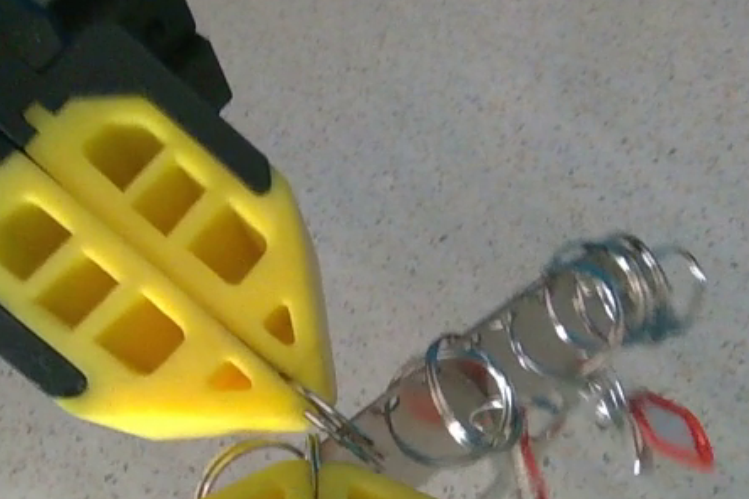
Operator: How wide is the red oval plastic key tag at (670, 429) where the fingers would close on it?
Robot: 2.3 cm
